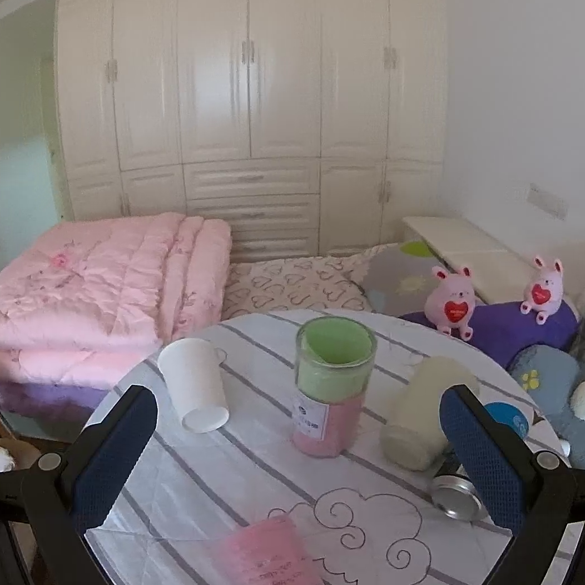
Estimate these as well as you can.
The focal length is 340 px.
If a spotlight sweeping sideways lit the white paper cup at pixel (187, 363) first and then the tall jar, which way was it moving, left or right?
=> Right.
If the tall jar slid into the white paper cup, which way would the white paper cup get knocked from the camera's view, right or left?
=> Left.
